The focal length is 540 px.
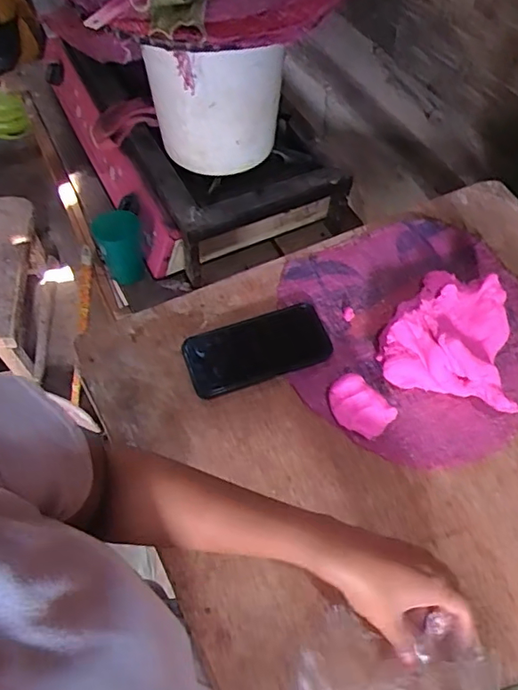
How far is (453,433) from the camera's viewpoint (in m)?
0.601

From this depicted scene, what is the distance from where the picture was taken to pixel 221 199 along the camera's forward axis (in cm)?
87.9

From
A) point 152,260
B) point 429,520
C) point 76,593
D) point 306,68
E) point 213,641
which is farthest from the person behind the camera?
point 306,68

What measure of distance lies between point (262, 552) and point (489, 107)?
0.943 m

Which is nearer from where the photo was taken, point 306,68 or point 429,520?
point 429,520

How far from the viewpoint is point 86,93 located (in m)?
1.122

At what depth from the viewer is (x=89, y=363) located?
635mm

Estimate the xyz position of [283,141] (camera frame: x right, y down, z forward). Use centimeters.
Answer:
(4.6, -38.2, 101.5)

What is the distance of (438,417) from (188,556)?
1.015 feet

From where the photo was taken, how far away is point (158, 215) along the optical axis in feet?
3.023

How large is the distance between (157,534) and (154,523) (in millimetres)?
17

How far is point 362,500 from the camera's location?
567 millimetres

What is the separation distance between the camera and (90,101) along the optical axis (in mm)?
1127

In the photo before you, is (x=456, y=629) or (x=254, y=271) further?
(x=254, y=271)

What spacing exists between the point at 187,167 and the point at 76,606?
77.6 cm

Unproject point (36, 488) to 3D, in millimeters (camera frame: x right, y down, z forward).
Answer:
(-134, 86, 325)

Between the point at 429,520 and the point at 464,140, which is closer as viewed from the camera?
the point at 429,520

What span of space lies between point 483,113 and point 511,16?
0.534 feet

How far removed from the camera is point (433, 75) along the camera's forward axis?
1.108m

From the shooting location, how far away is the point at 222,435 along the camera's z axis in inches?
23.50

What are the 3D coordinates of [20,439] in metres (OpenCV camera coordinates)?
(-0.142, 0.057, 0.323)

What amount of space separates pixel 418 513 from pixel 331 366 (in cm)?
18.6

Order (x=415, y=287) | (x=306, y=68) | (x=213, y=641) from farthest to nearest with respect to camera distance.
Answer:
1. (x=306, y=68)
2. (x=415, y=287)
3. (x=213, y=641)
